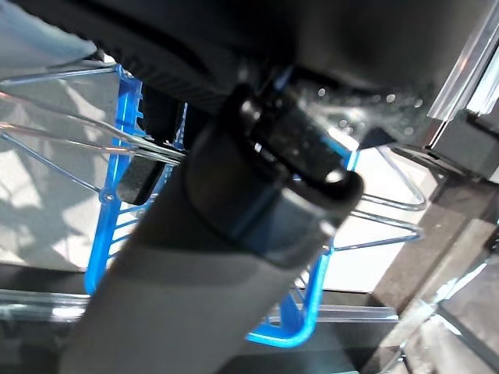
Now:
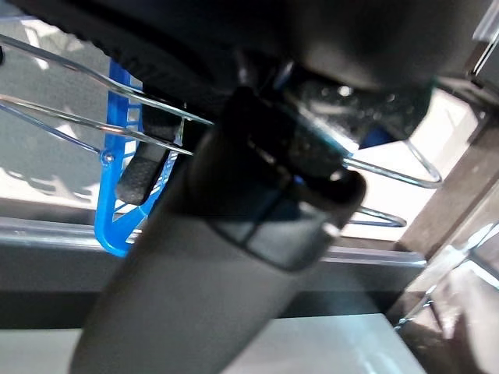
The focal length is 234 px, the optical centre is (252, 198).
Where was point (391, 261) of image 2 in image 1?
[365, 318]
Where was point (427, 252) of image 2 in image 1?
[399, 305]
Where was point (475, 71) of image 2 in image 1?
[430, 145]
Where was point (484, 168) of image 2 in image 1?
[446, 225]
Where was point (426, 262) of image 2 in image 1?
[398, 317]
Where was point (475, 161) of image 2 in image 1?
[437, 218]
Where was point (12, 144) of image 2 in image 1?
out of view
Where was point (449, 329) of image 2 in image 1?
out of view
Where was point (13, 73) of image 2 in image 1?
out of view
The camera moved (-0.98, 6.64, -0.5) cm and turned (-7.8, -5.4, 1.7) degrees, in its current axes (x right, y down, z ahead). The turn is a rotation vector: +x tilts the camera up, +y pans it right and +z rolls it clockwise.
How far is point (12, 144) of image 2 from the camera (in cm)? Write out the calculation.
Same point in image 1: out of view, so can't triangulate
Estimated depth ≈ 50.3 cm
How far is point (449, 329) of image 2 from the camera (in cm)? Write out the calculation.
Same point in image 1: out of view, so can't triangulate
Estimated depth ≈ 92.7 cm
